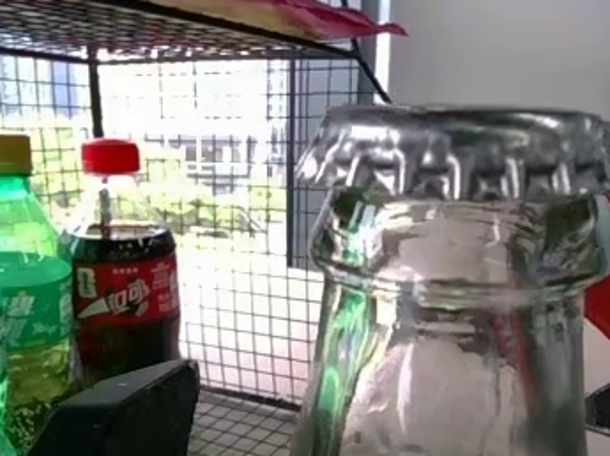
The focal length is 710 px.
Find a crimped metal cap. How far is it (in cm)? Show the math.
Position in the image: (430, 154)
Edges: (464, 200), (465, 108)
Size in pixels = √((465 - 464)² + (200 - 108)²) = 92 px
Real size ≈ 1.1 cm
Distance from the camera = focal length × real size / size in pixels = 710 × 1.1 / 92 = 8.5 cm
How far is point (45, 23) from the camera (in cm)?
28.8
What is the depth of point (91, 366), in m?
0.365
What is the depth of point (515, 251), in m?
0.085
